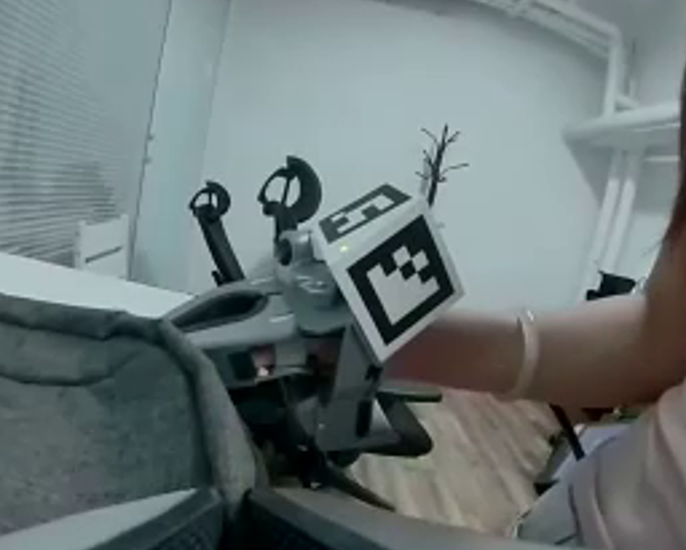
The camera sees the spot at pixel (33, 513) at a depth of 0.3 ft.
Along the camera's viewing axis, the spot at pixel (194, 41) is 6.4 ft out.
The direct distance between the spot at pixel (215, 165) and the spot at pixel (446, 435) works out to 7.6 ft.
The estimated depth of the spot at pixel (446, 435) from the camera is 7.2 ft.
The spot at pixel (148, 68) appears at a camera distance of 4.7 ft.
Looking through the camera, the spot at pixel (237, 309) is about 0.9 ft away.
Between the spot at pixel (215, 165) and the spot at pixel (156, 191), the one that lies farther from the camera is the spot at pixel (215, 165).
